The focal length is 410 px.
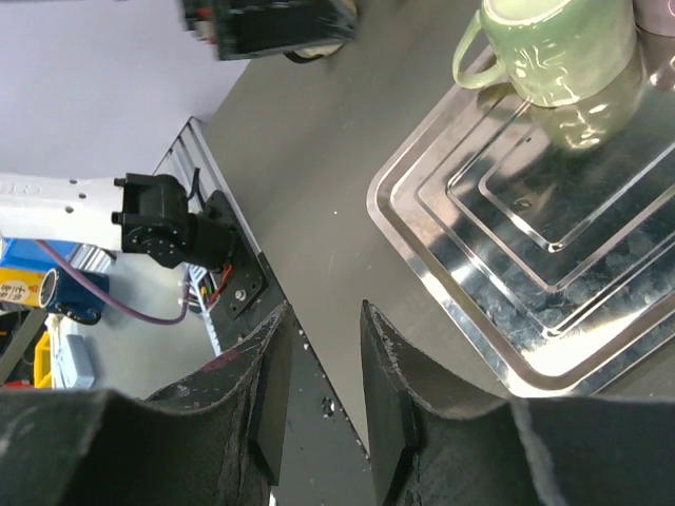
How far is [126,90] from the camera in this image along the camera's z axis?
2.123ft

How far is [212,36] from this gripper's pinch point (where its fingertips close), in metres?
0.17

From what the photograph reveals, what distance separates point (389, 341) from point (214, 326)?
0.47 m

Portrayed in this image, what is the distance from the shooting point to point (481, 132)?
1.180 ft

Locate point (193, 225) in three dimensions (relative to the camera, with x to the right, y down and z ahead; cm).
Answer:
(-17.4, -3.8, 49.9)

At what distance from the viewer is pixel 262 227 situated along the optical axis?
528 mm

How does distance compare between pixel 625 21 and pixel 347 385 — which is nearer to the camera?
pixel 625 21

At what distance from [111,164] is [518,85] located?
0.67 m

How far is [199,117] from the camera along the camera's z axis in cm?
72.5

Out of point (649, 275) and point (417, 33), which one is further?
point (417, 33)

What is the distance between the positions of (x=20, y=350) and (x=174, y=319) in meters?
2.68

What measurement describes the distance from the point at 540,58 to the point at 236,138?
1.479 ft

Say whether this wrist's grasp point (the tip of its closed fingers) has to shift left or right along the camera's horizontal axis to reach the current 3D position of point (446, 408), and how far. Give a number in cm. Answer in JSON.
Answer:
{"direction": "right", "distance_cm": 2.1}

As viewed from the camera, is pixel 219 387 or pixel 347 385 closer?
pixel 219 387

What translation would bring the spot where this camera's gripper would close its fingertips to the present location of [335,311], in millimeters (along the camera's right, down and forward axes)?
(2, 35, 268)

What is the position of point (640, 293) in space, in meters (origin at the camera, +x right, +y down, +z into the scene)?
(0.193, 0.024, 0.260)

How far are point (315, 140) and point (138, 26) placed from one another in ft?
1.11

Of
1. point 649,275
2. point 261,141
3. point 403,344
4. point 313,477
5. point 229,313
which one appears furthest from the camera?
point 261,141

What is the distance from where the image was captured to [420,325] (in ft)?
1.16

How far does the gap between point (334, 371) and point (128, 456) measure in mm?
377

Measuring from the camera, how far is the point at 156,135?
720mm

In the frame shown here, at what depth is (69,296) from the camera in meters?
0.70

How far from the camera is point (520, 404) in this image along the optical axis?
0.03m

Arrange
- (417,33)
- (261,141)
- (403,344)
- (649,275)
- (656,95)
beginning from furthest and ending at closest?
(261,141) > (417,33) > (656,95) > (649,275) > (403,344)

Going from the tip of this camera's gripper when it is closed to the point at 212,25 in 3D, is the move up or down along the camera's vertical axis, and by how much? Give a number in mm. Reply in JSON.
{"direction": "up", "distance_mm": 142}

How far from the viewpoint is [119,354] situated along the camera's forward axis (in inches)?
26.99

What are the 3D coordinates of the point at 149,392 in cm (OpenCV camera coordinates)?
(-27.4, 19.8, 59.7)
